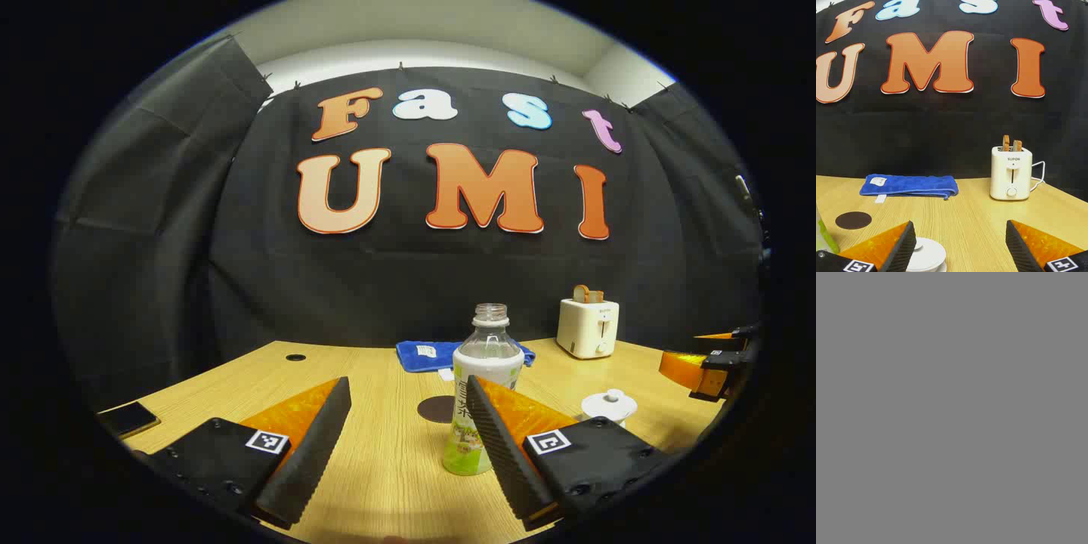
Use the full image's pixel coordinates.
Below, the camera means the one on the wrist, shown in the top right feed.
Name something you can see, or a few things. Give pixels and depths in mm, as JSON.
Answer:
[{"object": "white lidded teacup", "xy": [924, 258], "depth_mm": 160}, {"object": "folded blue cloth", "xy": [909, 185], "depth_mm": 547}, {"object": "cream toaster", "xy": [1011, 172], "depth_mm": 468}]

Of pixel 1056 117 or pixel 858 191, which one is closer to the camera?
pixel 858 191

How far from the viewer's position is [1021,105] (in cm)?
67.8

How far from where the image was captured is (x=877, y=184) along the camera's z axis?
544mm

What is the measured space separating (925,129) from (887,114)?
0.167 meters

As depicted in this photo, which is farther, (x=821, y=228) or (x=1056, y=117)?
(x=1056, y=117)

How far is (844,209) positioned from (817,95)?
1.936 ft

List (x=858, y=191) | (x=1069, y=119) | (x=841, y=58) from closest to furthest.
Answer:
(x=858, y=191) → (x=841, y=58) → (x=1069, y=119)

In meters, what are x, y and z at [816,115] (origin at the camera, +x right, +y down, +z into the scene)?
(-0.611, -0.116, 0.617)

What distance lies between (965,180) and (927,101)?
38.5 cm

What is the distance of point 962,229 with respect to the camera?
0.322m

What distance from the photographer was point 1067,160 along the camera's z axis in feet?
2.242

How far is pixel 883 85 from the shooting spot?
0.636m

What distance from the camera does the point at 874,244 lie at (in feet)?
0.295

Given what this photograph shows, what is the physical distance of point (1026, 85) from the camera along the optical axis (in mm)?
665

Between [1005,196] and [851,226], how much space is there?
41.7 centimetres

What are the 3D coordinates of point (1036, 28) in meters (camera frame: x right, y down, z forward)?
(0.401, -0.605, 0.631)

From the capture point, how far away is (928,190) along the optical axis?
0.527 m
